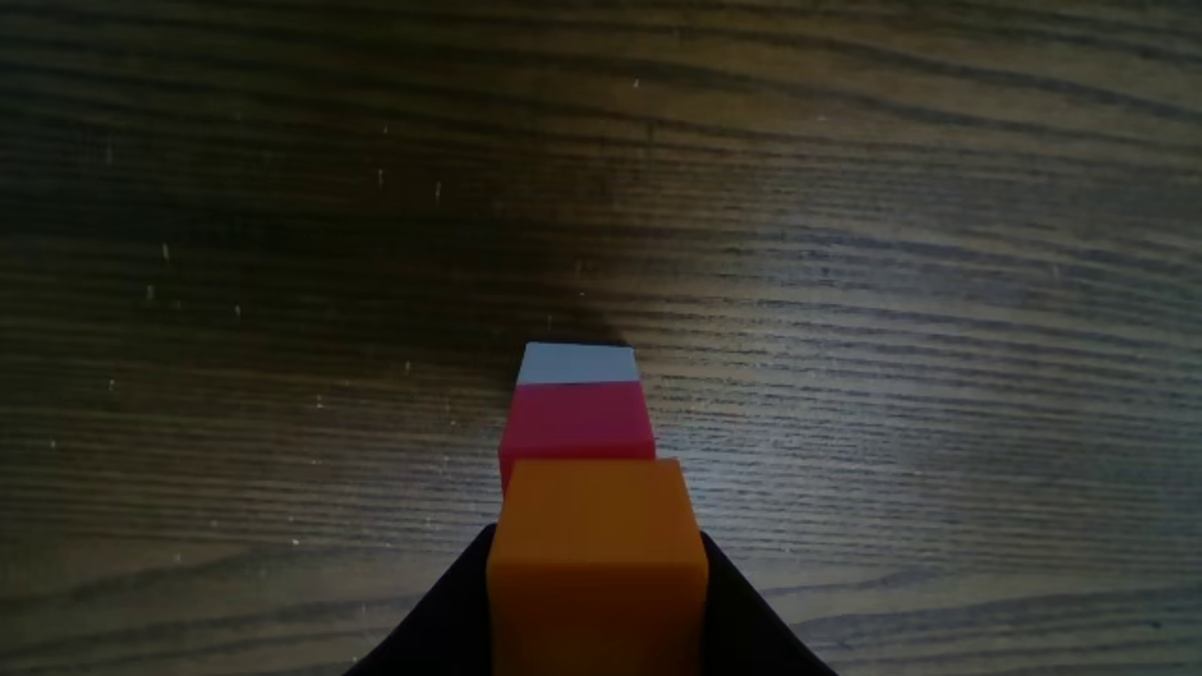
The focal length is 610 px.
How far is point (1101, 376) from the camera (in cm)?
15.3
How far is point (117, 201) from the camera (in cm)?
13.7
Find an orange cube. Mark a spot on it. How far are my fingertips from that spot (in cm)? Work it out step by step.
Where the fingertips would meet: pixel (589, 564), depth ≈ 9.6 cm
Orange cube: pixel (598, 569), depth ≈ 7.1 cm
Ahead = object depth − fingertip depth = 7.1 − 9.6 = -2.5 cm
Right of the fingertips ≈ 0.1 cm
Down from the fingertips ≈ -0.9 cm
Total distance = √(ahead² + right² + down²) = √((-2.5)² + 0.1² + (-0.9)²) = 2.7 cm
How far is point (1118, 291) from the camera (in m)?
0.147
